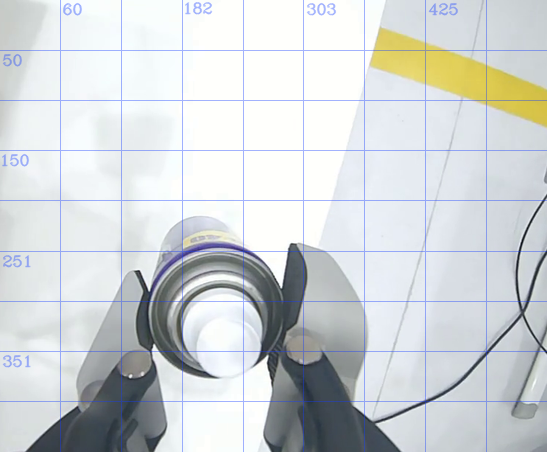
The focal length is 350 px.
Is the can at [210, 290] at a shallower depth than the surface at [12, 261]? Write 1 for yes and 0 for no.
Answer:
1
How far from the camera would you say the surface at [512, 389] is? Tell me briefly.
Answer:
Roughly 103.3 cm.
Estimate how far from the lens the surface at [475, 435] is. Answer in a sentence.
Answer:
The surface at [475, 435] sits about 100.5 cm away.
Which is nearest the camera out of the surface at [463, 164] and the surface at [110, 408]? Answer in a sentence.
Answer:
The surface at [110, 408] is in front.
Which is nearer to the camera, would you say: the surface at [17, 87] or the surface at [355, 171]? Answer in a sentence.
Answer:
Pretty sure it's the surface at [17, 87].
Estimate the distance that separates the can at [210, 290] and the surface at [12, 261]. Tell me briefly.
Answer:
Somewhere around 22.1 cm.
